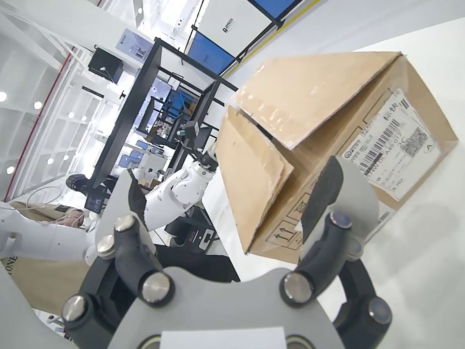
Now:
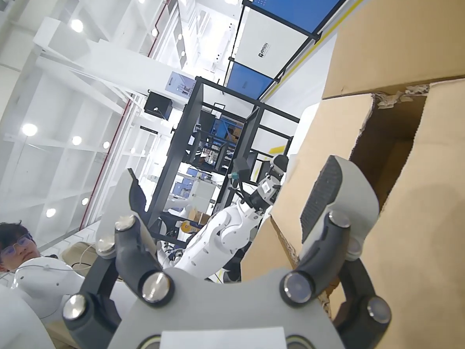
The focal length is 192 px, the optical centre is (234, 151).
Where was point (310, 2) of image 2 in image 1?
out of view
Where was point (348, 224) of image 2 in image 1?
on the gripper
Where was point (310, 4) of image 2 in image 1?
out of view
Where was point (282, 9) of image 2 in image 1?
out of view
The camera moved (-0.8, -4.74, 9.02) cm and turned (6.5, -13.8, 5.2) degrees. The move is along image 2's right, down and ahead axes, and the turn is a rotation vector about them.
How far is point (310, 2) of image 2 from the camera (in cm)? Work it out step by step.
Same point in image 1: out of view, so can't triangulate
Depth by eye ~ 211.2 cm
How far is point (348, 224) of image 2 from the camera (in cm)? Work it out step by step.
Same point in image 1: it moves with the camera, so can't triangulate
Depth by eye ~ 7.3 cm
